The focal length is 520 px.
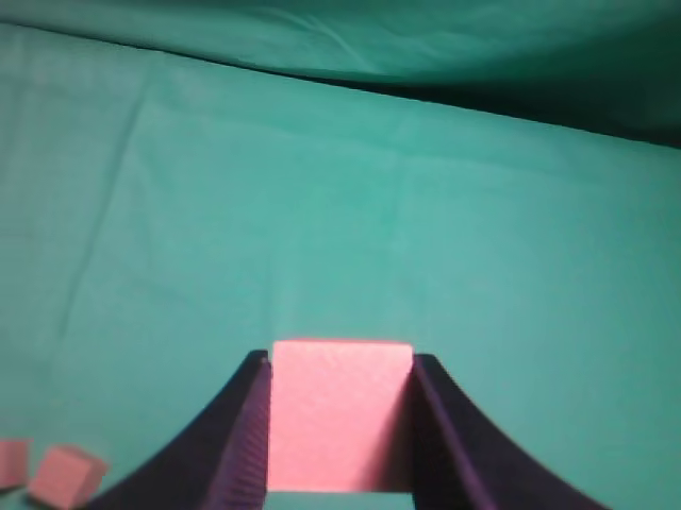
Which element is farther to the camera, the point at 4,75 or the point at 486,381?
the point at 4,75

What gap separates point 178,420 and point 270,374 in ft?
0.93

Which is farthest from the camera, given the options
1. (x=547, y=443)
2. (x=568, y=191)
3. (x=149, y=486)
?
(x=568, y=191)

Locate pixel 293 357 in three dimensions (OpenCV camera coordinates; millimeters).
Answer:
(-11, 27, 116)

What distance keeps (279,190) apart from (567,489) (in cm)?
36.6

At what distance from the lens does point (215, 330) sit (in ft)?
1.24

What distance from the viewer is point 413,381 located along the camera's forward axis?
0.11m

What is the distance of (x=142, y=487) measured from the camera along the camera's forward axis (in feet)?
0.23

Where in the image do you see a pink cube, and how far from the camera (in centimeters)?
(338, 415), 11.4 centimeters

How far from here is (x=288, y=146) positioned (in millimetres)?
434

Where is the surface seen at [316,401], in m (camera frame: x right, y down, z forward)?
(-0.006, 0.036, 0.114)

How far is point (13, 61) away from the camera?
1.529 feet

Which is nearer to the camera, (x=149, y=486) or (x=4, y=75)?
(x=149, y=486)

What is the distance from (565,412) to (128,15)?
476 mm

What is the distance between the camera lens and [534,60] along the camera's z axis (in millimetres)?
392

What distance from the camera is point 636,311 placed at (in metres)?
0.39

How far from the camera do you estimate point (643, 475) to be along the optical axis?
347 mm

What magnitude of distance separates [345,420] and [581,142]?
0.40 m
